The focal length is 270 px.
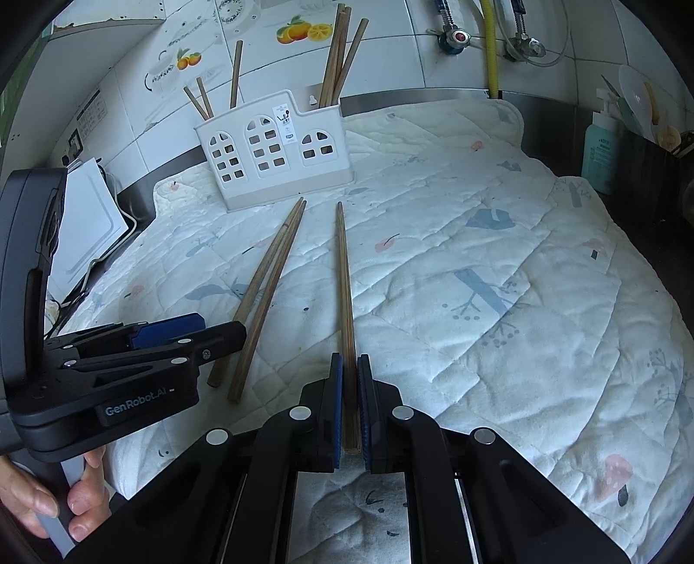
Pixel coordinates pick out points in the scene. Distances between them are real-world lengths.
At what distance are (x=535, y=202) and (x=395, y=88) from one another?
0.317 metres

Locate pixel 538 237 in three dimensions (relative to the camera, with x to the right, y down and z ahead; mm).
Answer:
(153, -46, 169)

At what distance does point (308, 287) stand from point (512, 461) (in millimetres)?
158

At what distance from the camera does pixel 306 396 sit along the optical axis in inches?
3.58

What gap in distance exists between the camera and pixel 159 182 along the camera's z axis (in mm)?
475

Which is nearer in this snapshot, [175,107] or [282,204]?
[282,204]

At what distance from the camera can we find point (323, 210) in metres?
0.275

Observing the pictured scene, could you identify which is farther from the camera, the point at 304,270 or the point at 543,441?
the point at 304,270

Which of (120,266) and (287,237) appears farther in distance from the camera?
(120,266)

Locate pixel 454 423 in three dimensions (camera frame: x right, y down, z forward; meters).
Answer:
(0.046, 0.054, 0.097)

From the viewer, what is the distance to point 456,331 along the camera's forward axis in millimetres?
132

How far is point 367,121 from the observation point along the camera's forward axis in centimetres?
37.2

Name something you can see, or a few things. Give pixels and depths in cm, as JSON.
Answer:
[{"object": "single chopstick", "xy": [345, 300], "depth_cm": 16.2}]

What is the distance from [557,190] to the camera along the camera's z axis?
21.1cm

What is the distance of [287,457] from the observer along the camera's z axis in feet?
0.199

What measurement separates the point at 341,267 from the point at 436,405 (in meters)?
0.115

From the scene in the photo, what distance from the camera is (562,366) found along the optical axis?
0.318 ft

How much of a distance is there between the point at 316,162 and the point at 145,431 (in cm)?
32.5
